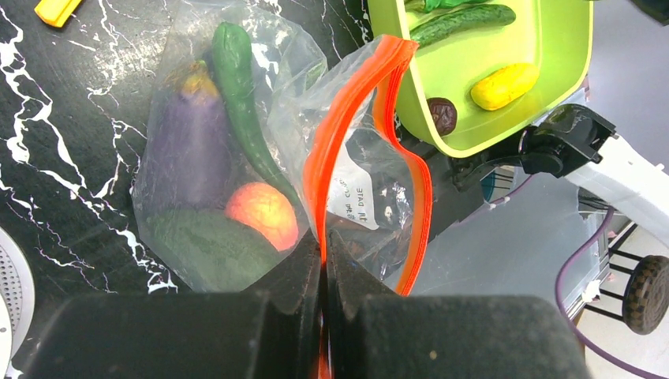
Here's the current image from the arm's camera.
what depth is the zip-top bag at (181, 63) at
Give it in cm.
approximately 31.0 centimeters

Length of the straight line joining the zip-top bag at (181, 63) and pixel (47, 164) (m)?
approximately 0.139 meters

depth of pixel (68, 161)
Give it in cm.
approximately 28.2 centimeters

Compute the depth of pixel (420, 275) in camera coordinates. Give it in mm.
approximately 518 millimeters

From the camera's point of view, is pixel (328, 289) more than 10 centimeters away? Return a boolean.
false

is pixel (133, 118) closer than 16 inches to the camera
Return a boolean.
true

